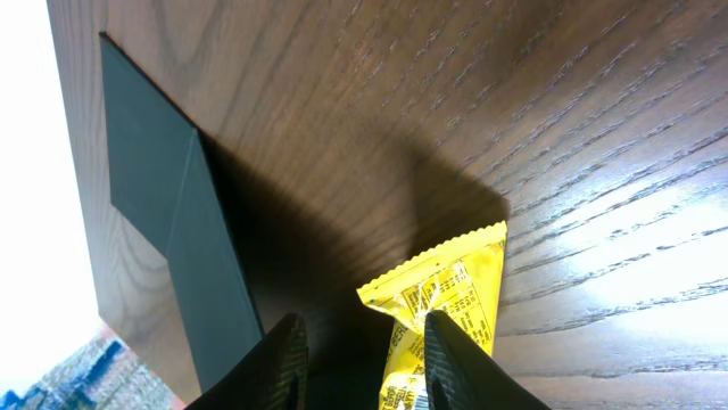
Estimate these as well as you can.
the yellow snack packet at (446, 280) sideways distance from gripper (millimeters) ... 28 right
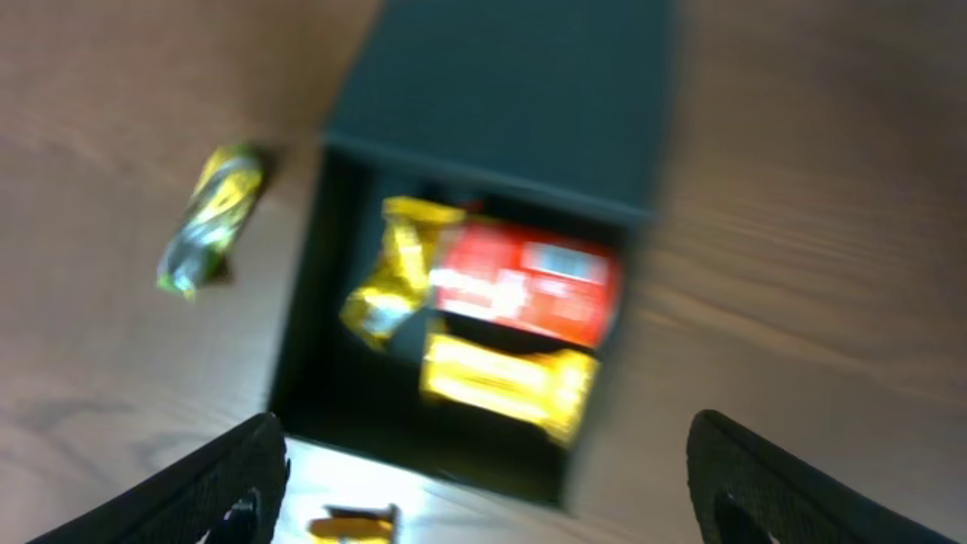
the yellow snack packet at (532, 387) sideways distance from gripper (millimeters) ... 34 right
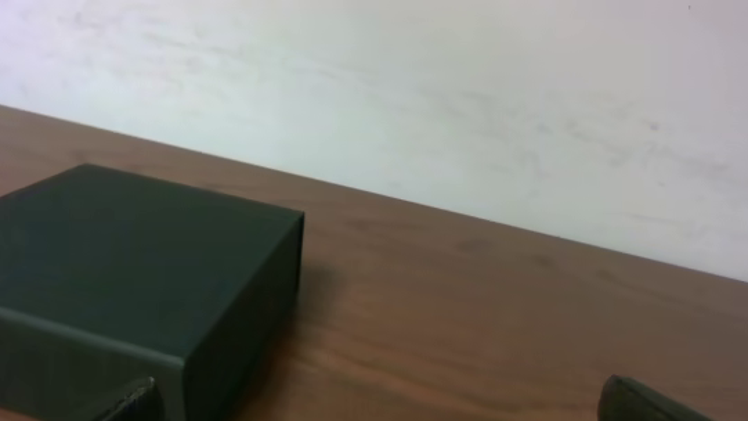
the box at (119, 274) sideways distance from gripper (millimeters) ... 151 left
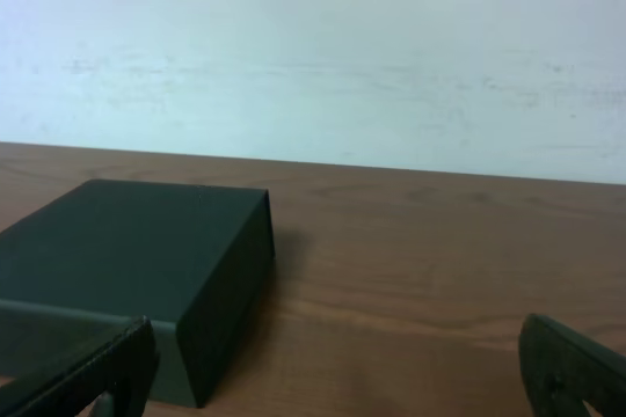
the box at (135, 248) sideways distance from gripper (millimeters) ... 153 left
